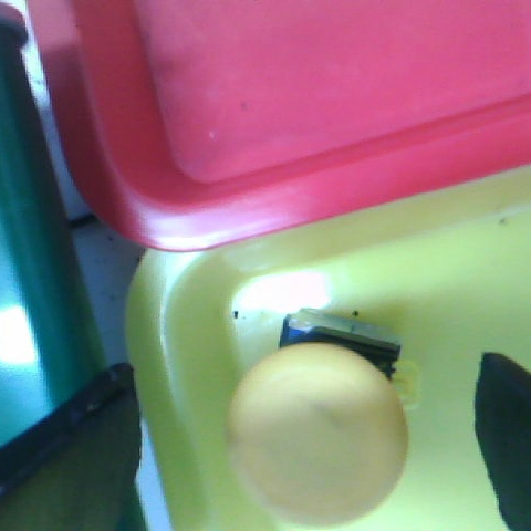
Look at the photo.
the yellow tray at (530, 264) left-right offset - Right: 72 millimeters
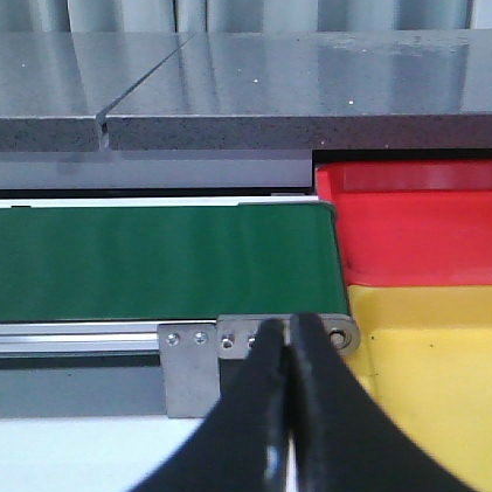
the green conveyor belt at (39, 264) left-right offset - Left: 168 millimeters
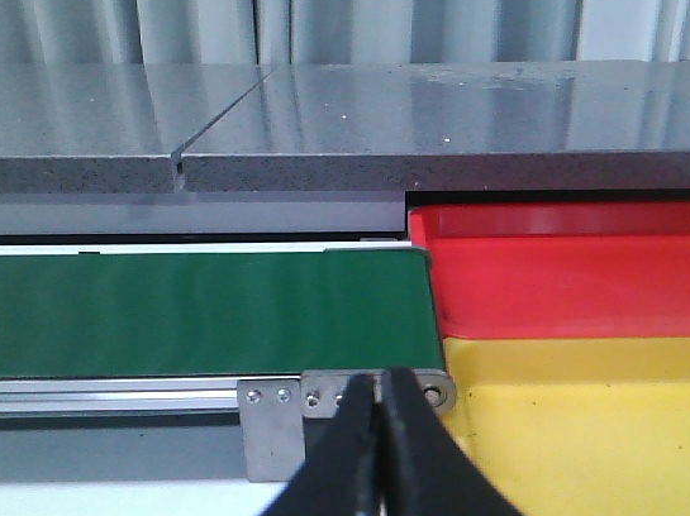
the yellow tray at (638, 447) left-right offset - Right: 148 millimeters
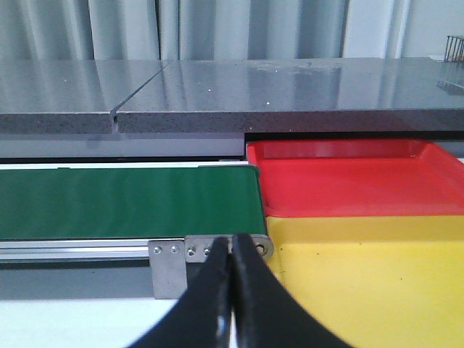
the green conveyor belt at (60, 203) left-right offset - Left: 186 millimeters
